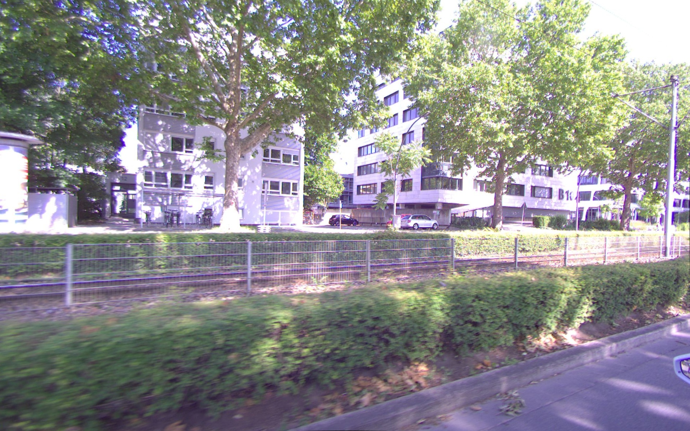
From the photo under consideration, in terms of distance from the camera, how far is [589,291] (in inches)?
177

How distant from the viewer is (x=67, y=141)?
66.9ft

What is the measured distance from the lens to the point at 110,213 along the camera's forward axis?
3178cm

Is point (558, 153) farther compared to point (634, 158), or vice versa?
point (634, 158)

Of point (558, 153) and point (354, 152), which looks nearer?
point (558, 153)

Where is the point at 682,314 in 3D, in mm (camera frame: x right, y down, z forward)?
(5250, 1447, 5551)

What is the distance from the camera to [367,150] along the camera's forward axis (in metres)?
65.6

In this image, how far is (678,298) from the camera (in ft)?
20.2

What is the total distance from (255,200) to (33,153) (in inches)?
633

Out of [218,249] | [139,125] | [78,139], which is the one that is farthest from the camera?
[139,125]

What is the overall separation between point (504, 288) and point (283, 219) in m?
31.5

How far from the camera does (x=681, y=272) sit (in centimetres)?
608

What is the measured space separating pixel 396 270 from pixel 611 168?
52.4 metres

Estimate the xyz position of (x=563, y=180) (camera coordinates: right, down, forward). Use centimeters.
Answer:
(3549, -599, 5819)

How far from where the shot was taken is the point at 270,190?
3745 centimetres

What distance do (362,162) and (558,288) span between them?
5842 centimetres

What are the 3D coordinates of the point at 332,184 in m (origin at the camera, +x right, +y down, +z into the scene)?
(-2.14, -4.46, 49.03)

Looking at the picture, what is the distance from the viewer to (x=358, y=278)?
8.10 m

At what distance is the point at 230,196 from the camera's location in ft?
68.7

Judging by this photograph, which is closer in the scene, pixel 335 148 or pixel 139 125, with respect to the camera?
pixel 139 125

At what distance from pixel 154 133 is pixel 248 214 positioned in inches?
386

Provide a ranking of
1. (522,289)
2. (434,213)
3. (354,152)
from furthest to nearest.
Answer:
1. (354,152)
2. (434,213)
3. (522,289)

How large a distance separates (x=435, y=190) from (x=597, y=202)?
47.3m
